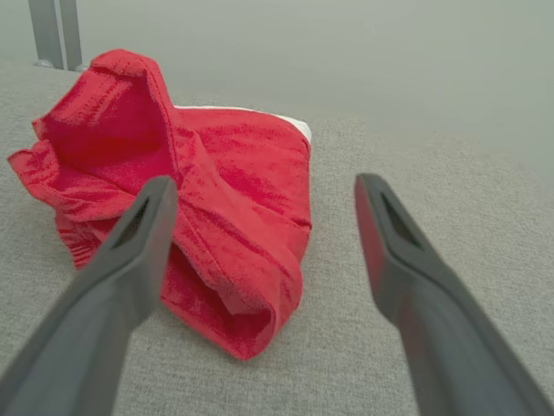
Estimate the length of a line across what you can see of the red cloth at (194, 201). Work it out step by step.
Real size: about 14.8 cm
Endpoints: (43, 116), (299, 261)
Apparent size = sqrt((299 - 43)^2 + (261 - 116)^2) = 294 px
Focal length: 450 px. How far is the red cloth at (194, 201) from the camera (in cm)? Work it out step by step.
Distance from the camera = focal length * real size / apparent size = 450 * 14.8 / 294 = 22.7 cm
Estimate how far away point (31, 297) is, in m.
0.235
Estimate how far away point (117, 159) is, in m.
0.240
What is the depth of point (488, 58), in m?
0.709
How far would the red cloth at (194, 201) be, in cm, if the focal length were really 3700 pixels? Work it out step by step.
Distance from the camera = focal length * real size / apparent size = 3700 * 14.8 / 294 = 186.3 cm
